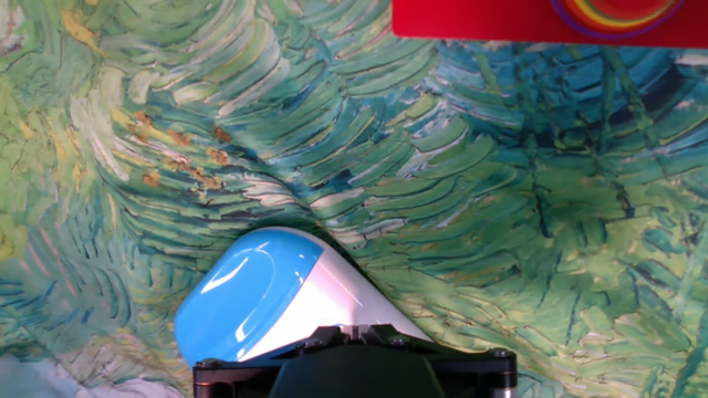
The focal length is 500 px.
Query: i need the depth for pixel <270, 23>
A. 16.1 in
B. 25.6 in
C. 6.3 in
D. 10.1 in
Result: D. 10.1 in
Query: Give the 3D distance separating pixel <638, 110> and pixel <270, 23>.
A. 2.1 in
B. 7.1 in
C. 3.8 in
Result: B. 7.1 in
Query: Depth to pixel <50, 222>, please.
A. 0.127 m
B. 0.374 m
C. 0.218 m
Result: B. 0.374 m
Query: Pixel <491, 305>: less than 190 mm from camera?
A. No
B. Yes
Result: A. No
